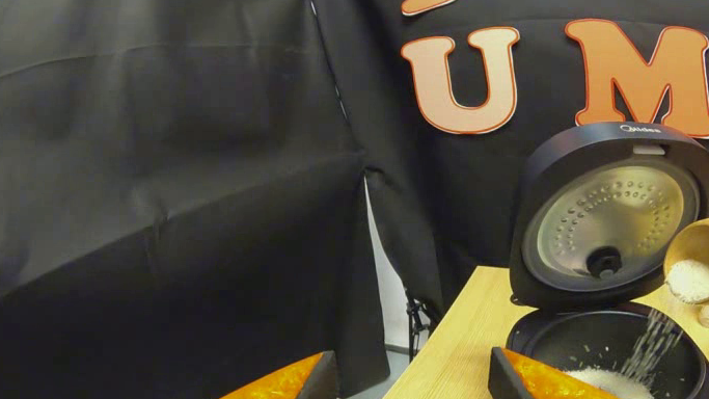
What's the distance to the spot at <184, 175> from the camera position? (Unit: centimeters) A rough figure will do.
58 centimeters
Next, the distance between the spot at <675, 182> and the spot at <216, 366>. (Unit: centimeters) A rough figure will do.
84 centimeters
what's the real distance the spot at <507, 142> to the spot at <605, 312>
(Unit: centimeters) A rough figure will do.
57 centimeters
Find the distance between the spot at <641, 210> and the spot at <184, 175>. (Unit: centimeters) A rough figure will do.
70 centimeters
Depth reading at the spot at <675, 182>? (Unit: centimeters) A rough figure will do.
19 centimeters
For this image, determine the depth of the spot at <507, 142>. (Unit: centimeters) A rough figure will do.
76 centimeters
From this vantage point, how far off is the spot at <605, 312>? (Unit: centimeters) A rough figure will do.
30 centimeters
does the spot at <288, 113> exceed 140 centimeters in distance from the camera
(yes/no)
no
